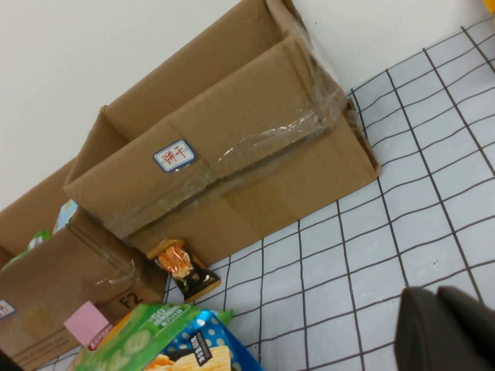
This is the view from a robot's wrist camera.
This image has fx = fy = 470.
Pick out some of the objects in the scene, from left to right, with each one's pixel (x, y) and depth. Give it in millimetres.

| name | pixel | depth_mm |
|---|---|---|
| green snack bag | [43, 235] | 573 |
| brown cardboard box | [82, 262] | 521 |
| pink sticky note | [87, 321] | 541 |
| blue snack bag | [206, 344] | 356 |
| brown cardboard box | [240, 135] | 432 |

